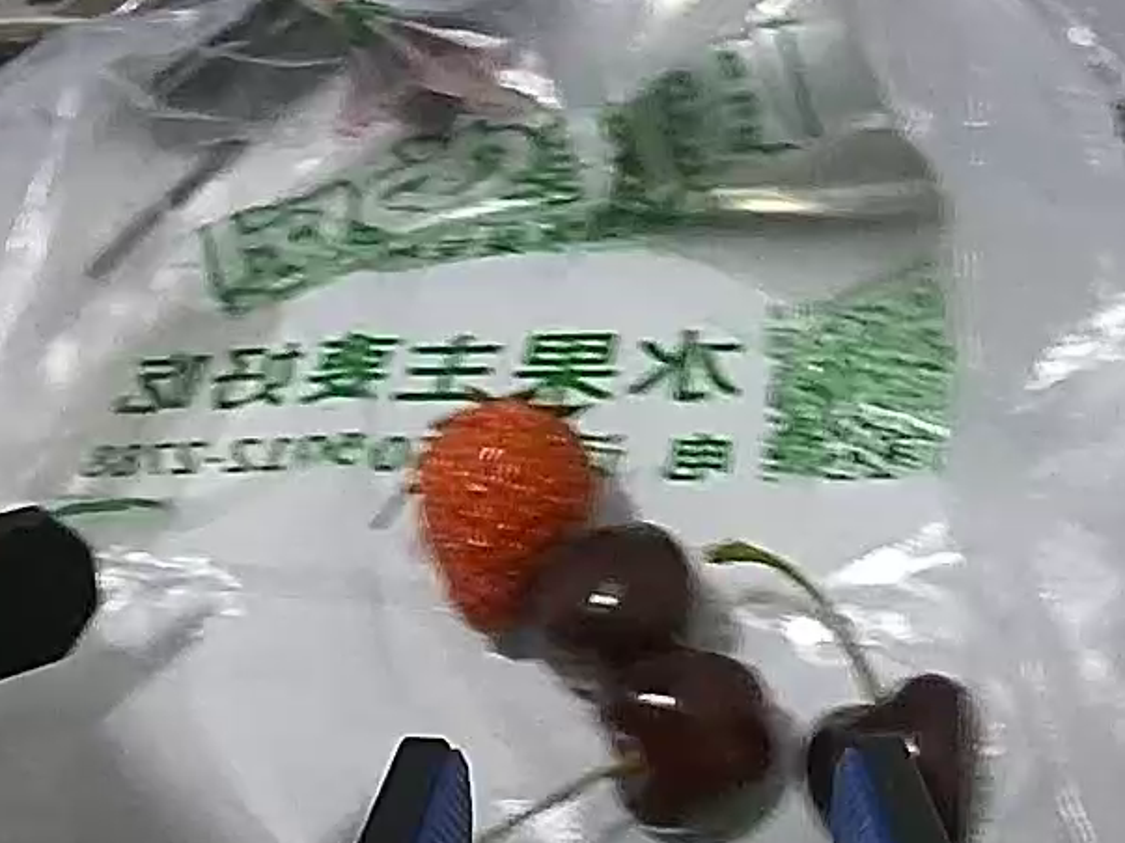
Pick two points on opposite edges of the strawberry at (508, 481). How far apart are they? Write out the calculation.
True size ≈ 3.6 cm
Endpoints: (438, 580), (560, 408)
Size in pixels = √((560 - 438)² + (580 - 408)²) = 211 px
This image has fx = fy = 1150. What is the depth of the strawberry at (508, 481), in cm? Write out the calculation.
Depth = focal length · true size / size in pixels = 1150 · 3.6 / 211 = 19.6 cm
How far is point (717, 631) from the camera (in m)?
0.193
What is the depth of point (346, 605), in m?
0.209
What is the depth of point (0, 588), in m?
0.113
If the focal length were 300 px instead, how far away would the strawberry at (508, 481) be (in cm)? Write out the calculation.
Depth = focal length · true size / size in pixels = 300 · 3.6 / 211 = 5.1 cm
